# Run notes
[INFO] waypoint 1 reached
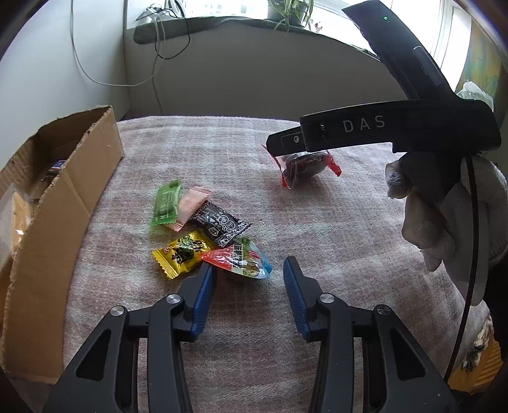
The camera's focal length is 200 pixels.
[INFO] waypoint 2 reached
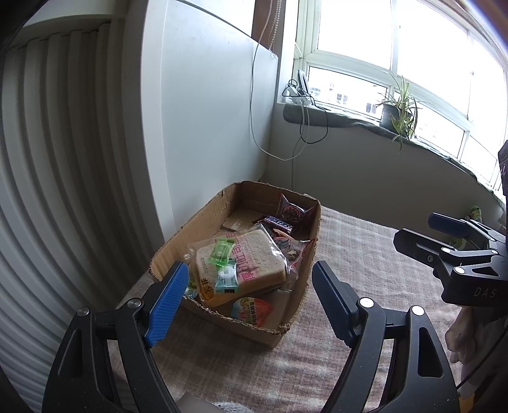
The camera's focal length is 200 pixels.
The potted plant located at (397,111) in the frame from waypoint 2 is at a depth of 518mm.
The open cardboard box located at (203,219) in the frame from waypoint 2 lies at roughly 300mm from the camera.
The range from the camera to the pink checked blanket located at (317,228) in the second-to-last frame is 161mm.
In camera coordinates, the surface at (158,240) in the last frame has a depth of 300mm.
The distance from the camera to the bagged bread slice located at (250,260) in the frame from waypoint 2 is 231mm.
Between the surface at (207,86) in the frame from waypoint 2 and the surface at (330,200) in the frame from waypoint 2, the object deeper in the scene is the surface at (330,200) in the frame from waypoint 2.
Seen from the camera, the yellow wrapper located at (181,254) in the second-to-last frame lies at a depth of 123mm.
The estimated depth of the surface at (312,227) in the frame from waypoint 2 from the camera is 333mm.
